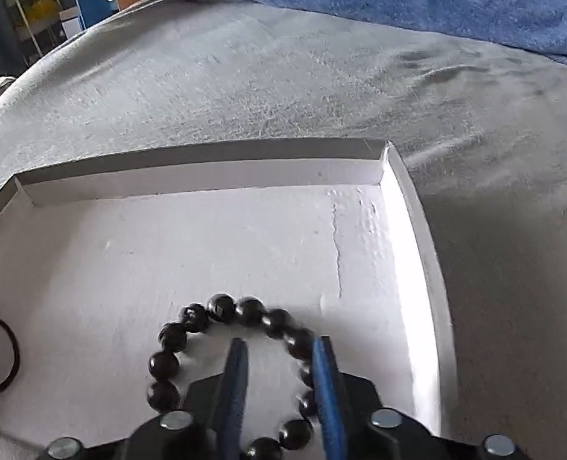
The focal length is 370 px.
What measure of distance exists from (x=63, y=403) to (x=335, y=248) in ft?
0.56

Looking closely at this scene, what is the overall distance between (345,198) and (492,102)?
0.783 feet

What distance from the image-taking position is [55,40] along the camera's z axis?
157.4cm

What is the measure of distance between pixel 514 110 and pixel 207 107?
0.32m

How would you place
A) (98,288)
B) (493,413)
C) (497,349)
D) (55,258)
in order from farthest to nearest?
(55,258) > (98,288) > (497,349) > (493,413)

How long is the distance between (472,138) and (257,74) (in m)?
0.24

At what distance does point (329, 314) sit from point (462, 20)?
2.110ft

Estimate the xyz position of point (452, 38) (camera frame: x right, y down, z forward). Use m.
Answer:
(0.287, -0.333, 0.526)

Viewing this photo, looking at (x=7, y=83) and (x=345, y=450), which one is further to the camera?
(x=7, y=83)

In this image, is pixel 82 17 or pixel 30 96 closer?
pixel 30 96

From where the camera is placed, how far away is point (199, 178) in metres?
0.24

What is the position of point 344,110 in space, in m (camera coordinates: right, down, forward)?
(0.054, -0.107, 0.317)

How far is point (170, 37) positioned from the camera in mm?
551

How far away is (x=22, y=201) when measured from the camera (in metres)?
0.25

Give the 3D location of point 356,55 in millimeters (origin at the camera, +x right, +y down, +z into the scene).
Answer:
(90, -219, 421)

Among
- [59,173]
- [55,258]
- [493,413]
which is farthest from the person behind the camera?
[59,173]

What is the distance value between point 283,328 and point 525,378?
0.12 m

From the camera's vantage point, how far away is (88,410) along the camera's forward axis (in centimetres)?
14.7

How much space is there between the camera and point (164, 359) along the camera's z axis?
0.506 feet

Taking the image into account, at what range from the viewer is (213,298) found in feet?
0.58

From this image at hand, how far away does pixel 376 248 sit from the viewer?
0.20 meters

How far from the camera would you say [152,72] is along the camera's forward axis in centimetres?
43.7
